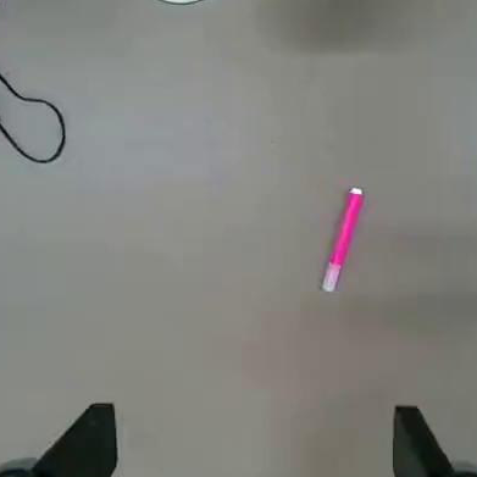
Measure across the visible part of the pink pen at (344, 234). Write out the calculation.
Actual size ≈ 13.3 cm
Opposite edges: (328, 290), (358, 188)
Size in pixels = sqrt((358 - 328)^2 + (290 - 188)^2) = 106 px
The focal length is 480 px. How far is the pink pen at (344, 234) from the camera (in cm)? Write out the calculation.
Distance = focal length * actual size / size in pixels = 480 * 13.3 / 106 = 60.2 cm
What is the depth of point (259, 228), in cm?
60.3
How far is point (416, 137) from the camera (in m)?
0.578
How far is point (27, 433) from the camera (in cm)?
66.2
